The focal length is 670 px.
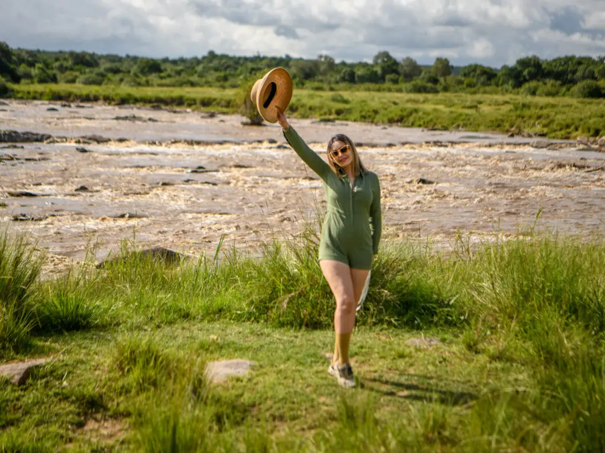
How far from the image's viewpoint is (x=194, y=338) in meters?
5.94

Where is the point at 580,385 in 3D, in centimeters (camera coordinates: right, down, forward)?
(162, 92, 387)

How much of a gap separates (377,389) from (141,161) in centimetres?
2019

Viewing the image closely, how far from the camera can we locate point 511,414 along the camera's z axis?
3725mm

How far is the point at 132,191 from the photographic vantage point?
18.0 metres

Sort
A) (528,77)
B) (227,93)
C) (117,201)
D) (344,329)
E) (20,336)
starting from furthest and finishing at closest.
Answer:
(528,77)
(227,93)
(117,201)
(20,336)
(344,329)

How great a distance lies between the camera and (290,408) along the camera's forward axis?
4.36m

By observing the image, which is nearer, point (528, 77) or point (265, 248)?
point (265, 248)

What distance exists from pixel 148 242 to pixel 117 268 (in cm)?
443

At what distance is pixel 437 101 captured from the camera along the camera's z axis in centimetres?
5229

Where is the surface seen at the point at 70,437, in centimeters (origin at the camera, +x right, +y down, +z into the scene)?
(-144, 131, 418)

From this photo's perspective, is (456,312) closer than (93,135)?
Yes

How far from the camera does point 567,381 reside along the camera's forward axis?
3.94 meters

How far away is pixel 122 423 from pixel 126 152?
73.6 ft

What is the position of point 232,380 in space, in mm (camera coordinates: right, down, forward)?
(-500, 1095, 4772)

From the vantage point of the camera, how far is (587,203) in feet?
56.5

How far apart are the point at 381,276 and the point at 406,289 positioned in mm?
289

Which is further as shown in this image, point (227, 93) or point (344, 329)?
point (227, 93)

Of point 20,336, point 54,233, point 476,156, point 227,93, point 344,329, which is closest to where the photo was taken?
point 344,329

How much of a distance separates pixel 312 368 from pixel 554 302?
232 centimetres

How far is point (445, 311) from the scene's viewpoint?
21.2 ft

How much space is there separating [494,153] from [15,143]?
19.2 m

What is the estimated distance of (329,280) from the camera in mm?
4549
